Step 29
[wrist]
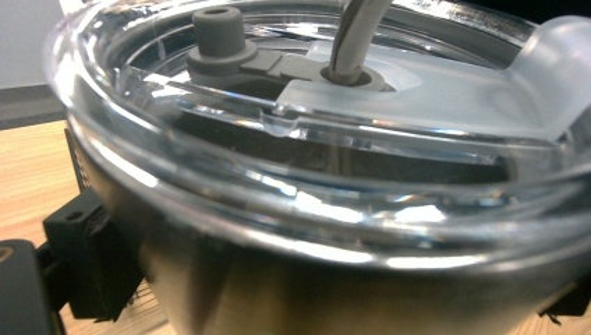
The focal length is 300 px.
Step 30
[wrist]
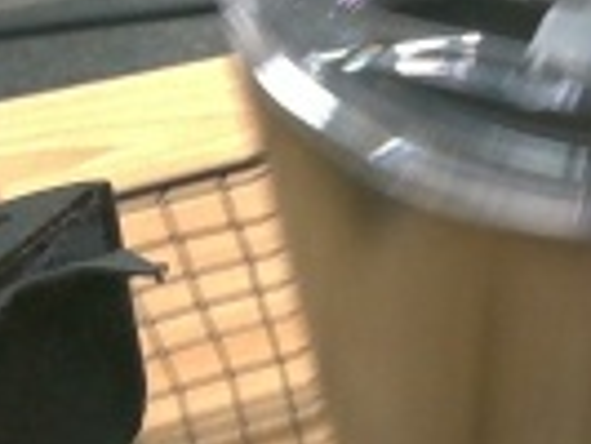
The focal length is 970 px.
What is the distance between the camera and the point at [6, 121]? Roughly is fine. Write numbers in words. thirty-seven centimetres
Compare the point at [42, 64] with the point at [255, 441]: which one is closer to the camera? the point at [255, 441]
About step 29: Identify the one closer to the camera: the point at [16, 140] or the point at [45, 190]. the point at [45, 190]
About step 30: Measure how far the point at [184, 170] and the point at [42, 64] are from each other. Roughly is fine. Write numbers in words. one hundred fifteen centimetres
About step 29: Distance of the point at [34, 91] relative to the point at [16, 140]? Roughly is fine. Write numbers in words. one hundred forty-one centimetres
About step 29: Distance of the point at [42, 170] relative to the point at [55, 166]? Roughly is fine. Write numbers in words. one centimetre
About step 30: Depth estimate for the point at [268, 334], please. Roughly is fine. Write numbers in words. twenty-eight centimetres
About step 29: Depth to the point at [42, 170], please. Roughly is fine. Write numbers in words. thirty-three centimetres
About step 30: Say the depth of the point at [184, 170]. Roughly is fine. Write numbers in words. thirty-four centimetres
